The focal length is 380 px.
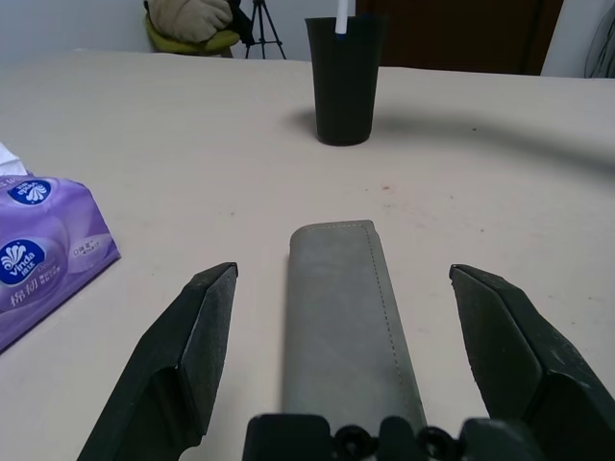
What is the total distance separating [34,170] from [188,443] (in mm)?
433

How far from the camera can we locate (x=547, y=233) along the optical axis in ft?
0.885

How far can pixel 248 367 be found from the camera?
19.5 centimetres

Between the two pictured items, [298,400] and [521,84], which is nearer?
[298,400]

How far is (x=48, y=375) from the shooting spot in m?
0.197

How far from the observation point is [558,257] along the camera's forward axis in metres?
0.249

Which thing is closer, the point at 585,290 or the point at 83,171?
the point at 585,290

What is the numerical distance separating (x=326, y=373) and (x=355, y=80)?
288 mm

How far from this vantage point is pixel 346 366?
16.3 cm

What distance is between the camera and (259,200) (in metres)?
0.327

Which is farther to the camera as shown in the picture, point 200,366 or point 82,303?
point 82,303

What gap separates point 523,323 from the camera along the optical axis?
0.084m

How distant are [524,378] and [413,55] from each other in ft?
7.448

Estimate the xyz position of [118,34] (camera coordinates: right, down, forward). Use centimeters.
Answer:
(-78.7, -82.1, 153.0)

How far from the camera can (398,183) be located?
337 mm

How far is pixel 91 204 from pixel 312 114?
0.320 metres

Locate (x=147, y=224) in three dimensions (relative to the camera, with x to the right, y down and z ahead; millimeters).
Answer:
(-133, -7, 308)
